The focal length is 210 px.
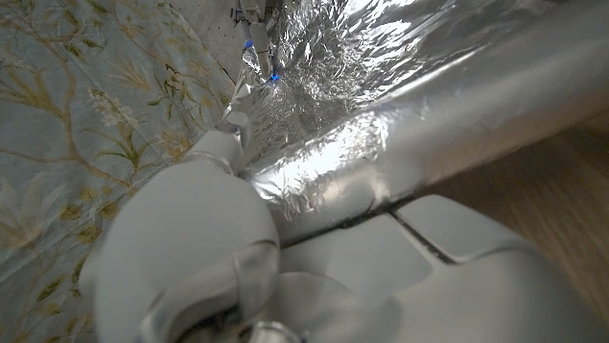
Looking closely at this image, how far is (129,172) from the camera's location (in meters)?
0.45

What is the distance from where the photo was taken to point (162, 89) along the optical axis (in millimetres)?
595

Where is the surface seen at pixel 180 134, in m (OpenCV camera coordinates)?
(-0.346, -0.093, 0.590)

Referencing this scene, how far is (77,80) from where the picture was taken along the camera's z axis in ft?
1.42

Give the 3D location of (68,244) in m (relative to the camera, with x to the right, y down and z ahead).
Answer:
(-0.394, 0.112, 0.344)

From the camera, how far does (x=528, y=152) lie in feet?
0.51

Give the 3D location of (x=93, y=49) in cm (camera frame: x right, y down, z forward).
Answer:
(-48.3, -25.6, 48.3)

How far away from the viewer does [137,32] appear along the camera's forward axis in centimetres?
60.4

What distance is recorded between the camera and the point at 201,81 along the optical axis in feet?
2.41

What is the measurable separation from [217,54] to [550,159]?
41.51 inches

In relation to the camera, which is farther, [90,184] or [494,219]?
[90,184]

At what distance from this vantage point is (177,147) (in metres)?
0.57

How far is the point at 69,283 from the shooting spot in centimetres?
33.5

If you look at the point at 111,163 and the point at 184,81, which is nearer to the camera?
the point at 111,163

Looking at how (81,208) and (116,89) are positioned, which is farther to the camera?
(116,89)

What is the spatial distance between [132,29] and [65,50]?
0.21 meters

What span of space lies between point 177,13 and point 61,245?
767 mm

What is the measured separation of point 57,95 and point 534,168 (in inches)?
26.65

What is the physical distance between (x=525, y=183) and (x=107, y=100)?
26.74 inches

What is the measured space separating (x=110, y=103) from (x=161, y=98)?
0.13m

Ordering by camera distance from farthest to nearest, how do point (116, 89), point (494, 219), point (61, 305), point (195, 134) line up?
point (195, 134)
point (116, 89)
point (61, 305)
point (494, 219)

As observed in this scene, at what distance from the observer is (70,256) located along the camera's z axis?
0.34m

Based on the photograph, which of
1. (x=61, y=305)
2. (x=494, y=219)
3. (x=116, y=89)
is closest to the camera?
(x=494, y=219)
